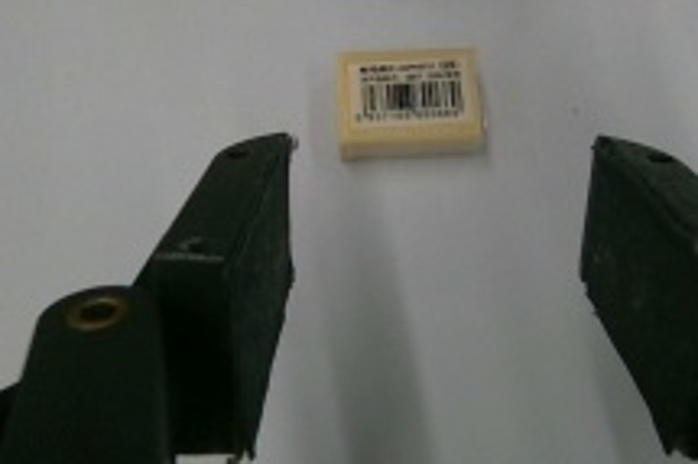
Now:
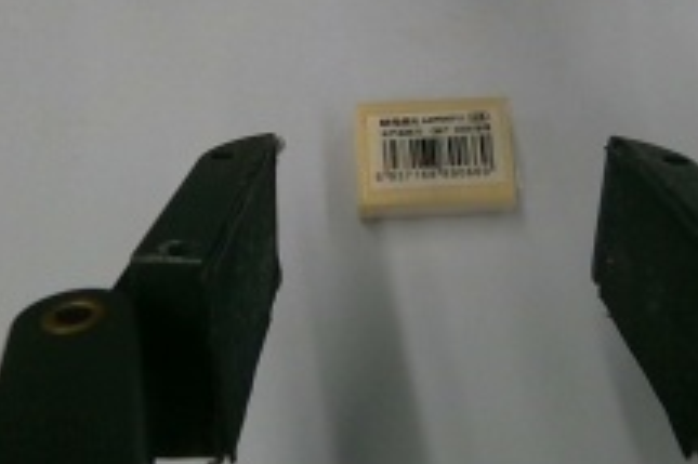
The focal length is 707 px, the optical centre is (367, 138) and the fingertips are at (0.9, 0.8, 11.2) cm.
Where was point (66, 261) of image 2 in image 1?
[67, 241]
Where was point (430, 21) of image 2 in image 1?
out of view
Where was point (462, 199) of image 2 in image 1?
[434, 138]
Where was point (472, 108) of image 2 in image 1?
[443, 57]
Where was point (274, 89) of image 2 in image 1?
[262, 45]
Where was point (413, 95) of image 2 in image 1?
[390, 45]
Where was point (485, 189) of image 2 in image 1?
[454, 129]
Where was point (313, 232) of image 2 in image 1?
[298, 171]
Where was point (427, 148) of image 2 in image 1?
[402, 92]
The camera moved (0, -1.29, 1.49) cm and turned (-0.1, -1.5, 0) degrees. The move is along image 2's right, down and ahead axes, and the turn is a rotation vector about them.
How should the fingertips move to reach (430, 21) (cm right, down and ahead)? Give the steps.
In image 1: out of view, so can't triangulate
Estimated depth ~ 17.0 cm
Right of the camera = (x - centre x) * depth / focal length = (430 - 367) * 17.0 / 707 = 1.5 cm
Down from the camera = (y - centre y) * depth / focal length = (21 - 138) * 17.0 / 707 = -2.8 cm
Offset = (right, down, depth) - fingertips = (1.5, -2.8, 17.0) - (0.9, 0.8, 11.2) = (0.6, -3.6, 5.8) cm
Is that point where the fingertips would close? no
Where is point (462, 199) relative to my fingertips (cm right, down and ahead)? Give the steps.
In image 1: (434, 138)
Lens distortion: small
Corrected for the turn = (434, 138) rotated by (0.1, 1.5, 0) degrees = (453, 137)
Parallax in y = 137 - 199 = -62 px
Pixels from centre = 137 - 138 = -1 px
Depth = (focal length * move down - pixels from centre * move ahead) / parallax = (707 * (-1.29) - (-1) * 1.49) / (-62) = (-912.03 - (-1.49)) / (-62) = -910.54 / (-62) = 14.7 cm
Right of the camera = (x - centre x) * depth / focal length = (462 - 367) * 14.7 / 707 = 2.0 cm
Down from the camera = (y - centre y) * depth / focal length = (199 - 138) * 14.7 / 707 = 1.3 cm
Offset = (right, down, depth) - fingertips = (2.0, 1.3, 14.7) - (0.9, 0.8, 11.2) = (1.1, 0.5, 3.5) cm
Is that point where the fingertips would close? no
